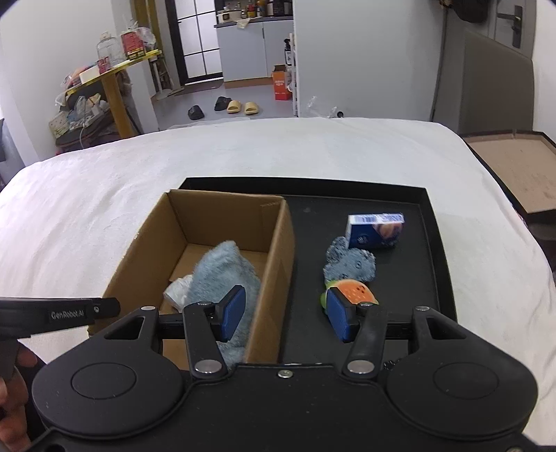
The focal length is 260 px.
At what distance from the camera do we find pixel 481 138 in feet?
1.680

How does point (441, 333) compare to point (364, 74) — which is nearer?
point (441, 333)

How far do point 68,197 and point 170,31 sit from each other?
2687 mm

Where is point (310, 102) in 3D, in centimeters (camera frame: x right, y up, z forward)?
(13.5, 68.6, 128.2)

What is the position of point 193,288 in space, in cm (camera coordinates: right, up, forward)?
(-7.7, -5.0, 20.5)

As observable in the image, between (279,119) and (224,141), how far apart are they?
157mm

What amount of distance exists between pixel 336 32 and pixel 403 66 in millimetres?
423

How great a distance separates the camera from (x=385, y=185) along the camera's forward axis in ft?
1.130

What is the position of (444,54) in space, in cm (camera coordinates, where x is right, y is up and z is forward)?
(89.1, 98.0, 99.4)

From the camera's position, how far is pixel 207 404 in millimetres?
43

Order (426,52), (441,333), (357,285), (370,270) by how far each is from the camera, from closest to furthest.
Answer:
(441,333) < (357,285) < (370,270) < (426,52)

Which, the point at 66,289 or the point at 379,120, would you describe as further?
the point at 379,120

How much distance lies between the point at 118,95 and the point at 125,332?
1.208m

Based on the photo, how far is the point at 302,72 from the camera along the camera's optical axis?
122.7 cm

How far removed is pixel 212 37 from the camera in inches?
84.06

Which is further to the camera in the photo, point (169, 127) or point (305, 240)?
point (169, 127)

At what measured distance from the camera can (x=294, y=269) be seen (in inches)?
11.75

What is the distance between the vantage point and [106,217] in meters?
0.402

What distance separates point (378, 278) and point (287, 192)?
18.3 cm

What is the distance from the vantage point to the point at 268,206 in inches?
10.08

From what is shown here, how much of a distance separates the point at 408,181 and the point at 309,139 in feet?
0.753

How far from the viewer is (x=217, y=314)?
0.090 meters

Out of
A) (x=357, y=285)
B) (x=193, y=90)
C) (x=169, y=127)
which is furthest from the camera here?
(x=193, y=90)
